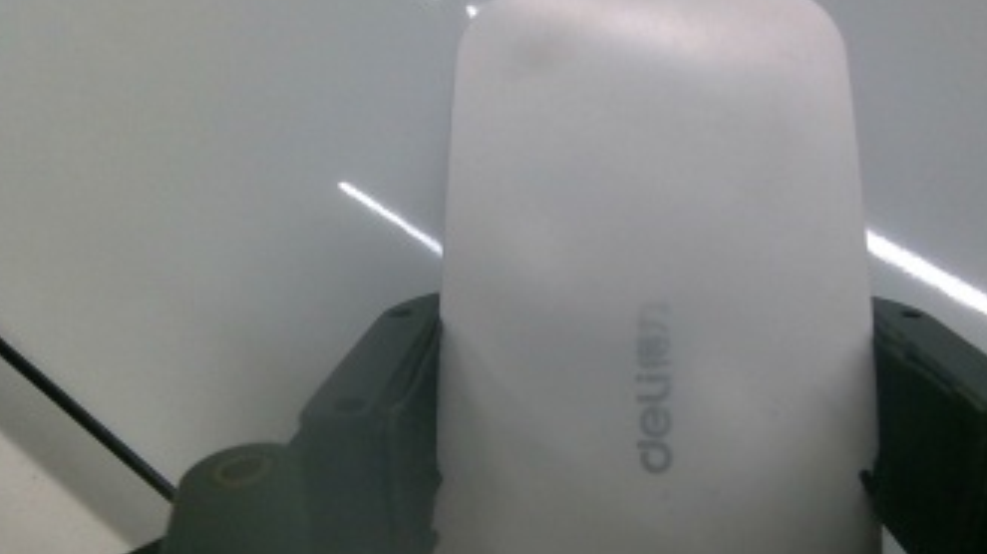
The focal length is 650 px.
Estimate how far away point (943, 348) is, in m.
0.08
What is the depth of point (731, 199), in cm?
9.3
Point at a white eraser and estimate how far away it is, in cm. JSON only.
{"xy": [656, 525], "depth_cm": 8.5}
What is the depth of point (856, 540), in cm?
8.6
